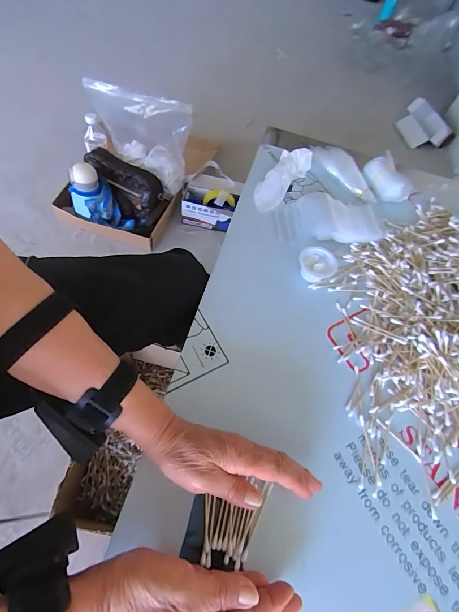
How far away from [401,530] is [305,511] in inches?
4.03

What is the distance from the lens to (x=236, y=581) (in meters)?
0.24

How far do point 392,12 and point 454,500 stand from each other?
2.80 m

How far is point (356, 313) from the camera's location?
1.470ft

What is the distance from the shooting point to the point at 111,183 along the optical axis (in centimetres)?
96.1

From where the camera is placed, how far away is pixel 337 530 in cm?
32.4

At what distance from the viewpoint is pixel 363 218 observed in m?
0.50

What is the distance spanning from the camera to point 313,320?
43.9 centimetres

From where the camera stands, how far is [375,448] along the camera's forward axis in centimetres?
36.7

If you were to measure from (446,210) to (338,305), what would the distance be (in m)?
0.28

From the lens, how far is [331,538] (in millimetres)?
320

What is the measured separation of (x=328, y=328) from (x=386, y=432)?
142 mm

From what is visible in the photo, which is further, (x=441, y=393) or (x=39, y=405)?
(x=441, y=393)

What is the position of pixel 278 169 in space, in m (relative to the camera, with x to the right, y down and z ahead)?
(0.082, -0.229, 0.540)

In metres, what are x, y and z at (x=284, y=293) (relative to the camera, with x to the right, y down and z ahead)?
(0.078, -0.017, 0.456)

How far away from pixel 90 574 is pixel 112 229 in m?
0.88

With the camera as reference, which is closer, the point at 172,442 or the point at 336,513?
the point at 172,442

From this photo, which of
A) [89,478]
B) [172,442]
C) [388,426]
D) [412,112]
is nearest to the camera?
[172,442]

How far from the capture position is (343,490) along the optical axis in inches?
13.49

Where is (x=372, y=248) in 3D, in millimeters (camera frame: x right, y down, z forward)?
(224, -90, 501)

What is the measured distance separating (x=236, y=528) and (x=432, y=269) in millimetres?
437

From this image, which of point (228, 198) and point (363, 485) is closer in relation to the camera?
point (363, 485)

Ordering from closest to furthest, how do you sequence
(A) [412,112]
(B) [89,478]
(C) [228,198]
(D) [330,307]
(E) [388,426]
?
(E) [388,426]
(D) [330,307]
(B) [89,478]
(C) [228,198]
(A) [412,112]
